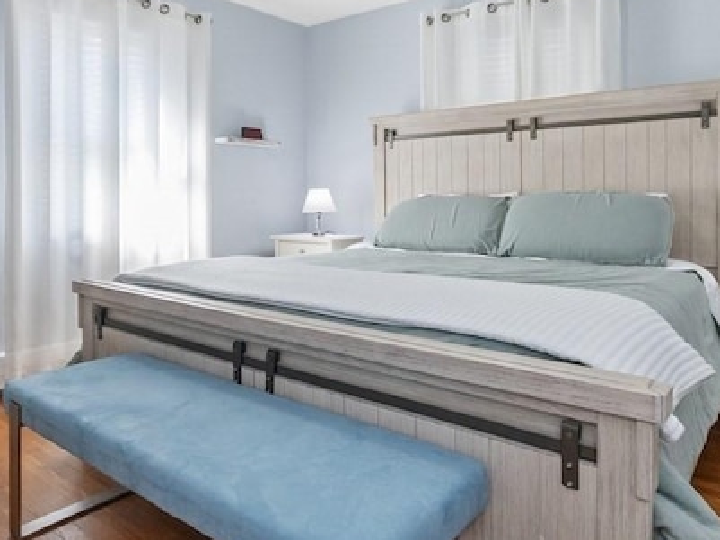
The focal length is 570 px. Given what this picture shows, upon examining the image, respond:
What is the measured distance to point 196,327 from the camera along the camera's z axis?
192 cm

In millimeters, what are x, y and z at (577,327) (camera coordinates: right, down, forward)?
(494, 126, 1360)

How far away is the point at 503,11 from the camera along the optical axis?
11.3 feet

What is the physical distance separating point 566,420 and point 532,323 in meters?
0.24

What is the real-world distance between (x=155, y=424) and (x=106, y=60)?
8.16ft

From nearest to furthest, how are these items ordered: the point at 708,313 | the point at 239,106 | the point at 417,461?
1. the point at 417,461
2. the point at 708,313
3. the point at 239,106

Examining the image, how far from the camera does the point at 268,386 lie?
1731mm

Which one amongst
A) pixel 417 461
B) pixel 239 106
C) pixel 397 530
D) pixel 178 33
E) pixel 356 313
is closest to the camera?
pixel 397 530

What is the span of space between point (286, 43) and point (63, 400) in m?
3.53

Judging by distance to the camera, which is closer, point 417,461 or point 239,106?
point 417,461

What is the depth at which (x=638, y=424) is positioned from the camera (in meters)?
1.11

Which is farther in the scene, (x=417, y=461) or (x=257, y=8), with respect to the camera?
(x=257, y=8)

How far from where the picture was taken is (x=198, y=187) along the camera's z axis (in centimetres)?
370

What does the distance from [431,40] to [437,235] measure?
59.1 inches

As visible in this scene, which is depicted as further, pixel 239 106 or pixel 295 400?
pixel 239 106

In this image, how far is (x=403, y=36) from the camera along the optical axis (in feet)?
13.1

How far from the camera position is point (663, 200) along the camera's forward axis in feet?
8.74

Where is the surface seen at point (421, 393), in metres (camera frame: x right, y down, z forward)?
(0.14, 0.29, 1.41)

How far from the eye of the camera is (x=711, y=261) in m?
2.82

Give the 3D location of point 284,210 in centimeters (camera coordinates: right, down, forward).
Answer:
(-61, -48, 453)

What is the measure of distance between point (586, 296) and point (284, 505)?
3.25ft

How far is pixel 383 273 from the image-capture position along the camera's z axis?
6.96ft

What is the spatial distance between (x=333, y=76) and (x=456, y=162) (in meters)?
1.48
